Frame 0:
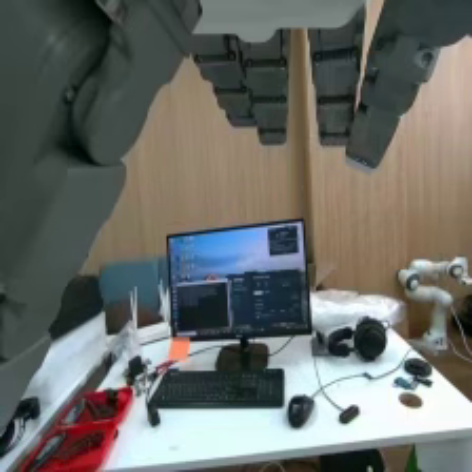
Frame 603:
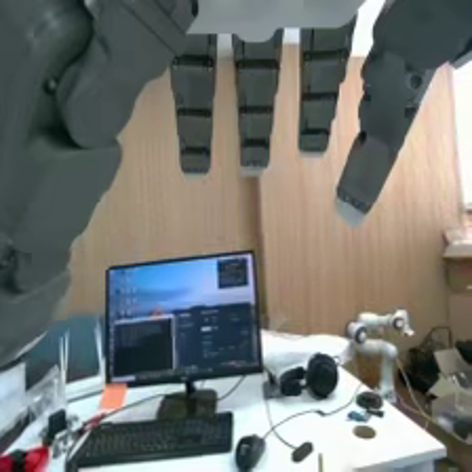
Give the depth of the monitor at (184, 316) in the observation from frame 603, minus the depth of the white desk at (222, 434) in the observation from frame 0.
21.4 centimeters
